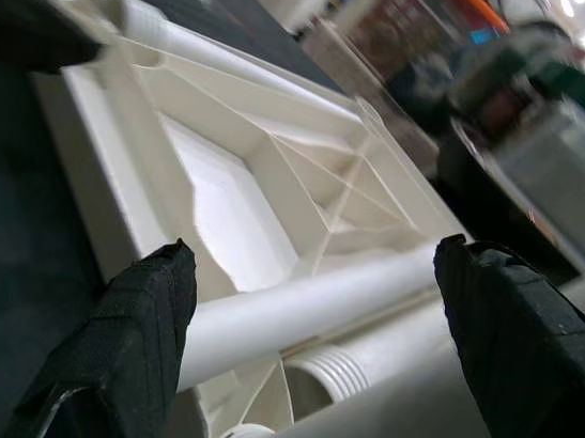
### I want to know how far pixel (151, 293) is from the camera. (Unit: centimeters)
About 7.6 cm.

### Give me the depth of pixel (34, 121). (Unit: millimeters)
Roughly 221 mm.

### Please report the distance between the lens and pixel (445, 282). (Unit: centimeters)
Depth: 10.4 cm.

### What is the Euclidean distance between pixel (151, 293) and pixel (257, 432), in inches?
Close to 4.4 in.

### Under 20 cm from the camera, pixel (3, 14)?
Yes.

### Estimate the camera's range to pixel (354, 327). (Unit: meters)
Around 0.263 m.

